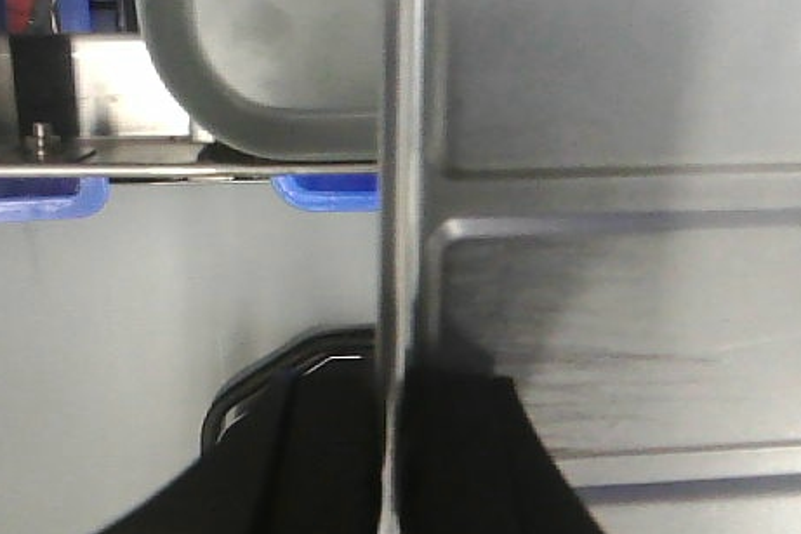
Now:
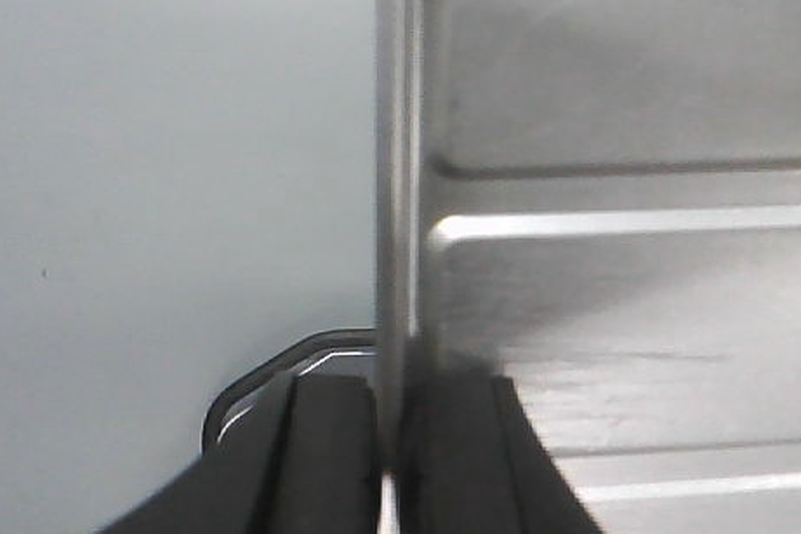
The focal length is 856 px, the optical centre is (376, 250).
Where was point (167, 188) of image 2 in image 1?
[167, 190]
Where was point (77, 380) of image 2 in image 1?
[76, 382]
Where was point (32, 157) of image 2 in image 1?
hidden
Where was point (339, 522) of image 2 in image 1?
on the gripper
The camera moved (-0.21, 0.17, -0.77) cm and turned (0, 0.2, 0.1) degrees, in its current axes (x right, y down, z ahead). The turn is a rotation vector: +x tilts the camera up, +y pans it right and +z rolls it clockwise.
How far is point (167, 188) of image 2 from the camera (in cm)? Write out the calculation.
In image 1: (167, 190)
Lens distortion: small
With the camera's turn undone = (167, 190) rotated by (0, -0.2, -0.1) degrees = (164, 190)
Shift in x = 164 − 167 = -3 px, too small to triangulate
Depth by eye ≈ 92.8 cm
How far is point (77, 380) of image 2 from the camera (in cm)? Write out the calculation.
In image 1: (76, 382)
Lens distortion: small
With the camera's turn undone = (76, 382) rotated by (0, -0.2, -0.1) degrees = (73, 383)
Shift in x = 73 − 77 = -4 px, too small to triangulate
Depth by eye ≈ 94.7 cm
